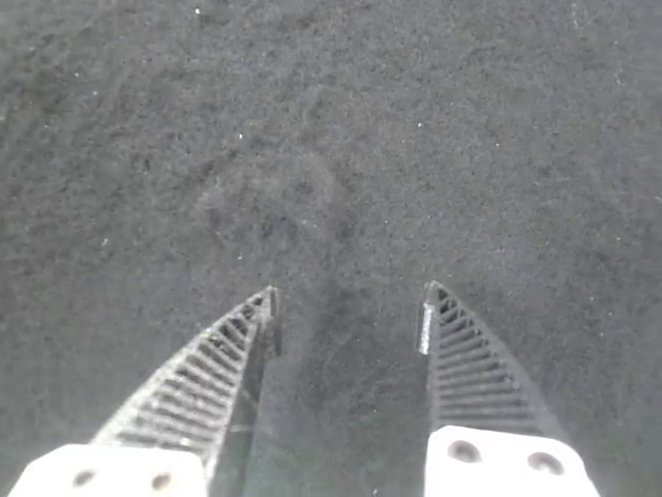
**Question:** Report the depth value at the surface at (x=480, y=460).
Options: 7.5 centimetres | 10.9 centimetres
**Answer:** 7.5 centimetres

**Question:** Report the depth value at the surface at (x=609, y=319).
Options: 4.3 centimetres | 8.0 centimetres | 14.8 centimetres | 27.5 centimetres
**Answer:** 14.8 centimetres

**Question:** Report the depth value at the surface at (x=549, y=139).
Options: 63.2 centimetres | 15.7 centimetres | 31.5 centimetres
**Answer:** 15.7 centimetres

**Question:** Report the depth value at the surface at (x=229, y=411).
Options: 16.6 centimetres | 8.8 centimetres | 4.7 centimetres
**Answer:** 8.8 centimetres

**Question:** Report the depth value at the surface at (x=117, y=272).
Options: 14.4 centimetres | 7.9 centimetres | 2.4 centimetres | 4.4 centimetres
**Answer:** 14.4 centimetres

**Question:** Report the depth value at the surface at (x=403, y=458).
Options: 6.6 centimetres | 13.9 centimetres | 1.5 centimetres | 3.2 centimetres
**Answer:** 13.9 centimetres

